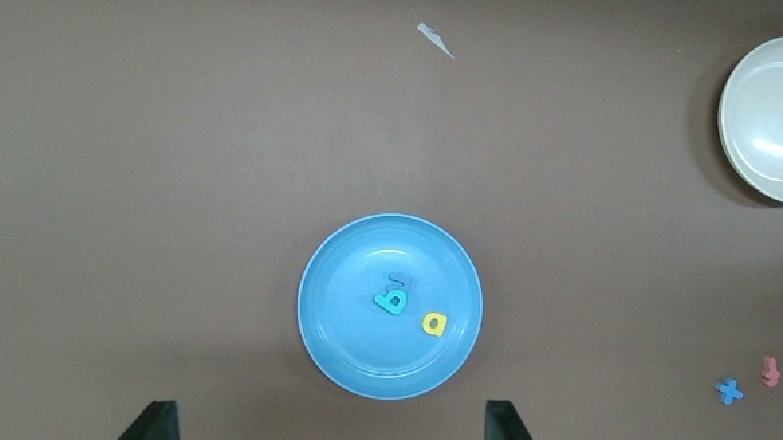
Give the depth of the blue plate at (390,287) relative to the camera. Reply in plain English. Close to 57.0 cm.
is it lined up with the blue plate within 3 cm or not
(Y/N) N
